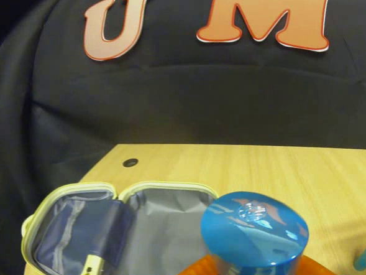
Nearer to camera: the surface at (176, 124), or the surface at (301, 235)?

the surface at (301, 235)

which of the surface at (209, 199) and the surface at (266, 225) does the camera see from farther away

the surface at (209, 199)

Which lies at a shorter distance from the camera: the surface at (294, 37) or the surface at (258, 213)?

the surface at (258, 213)

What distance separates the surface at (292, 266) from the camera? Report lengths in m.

approximately 0.053 m

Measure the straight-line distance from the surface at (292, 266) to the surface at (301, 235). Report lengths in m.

approximately 0.016 m

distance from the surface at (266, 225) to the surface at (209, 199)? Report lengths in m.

approximately 0.350 m

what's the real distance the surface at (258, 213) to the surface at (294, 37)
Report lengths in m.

approximately 0.571 m

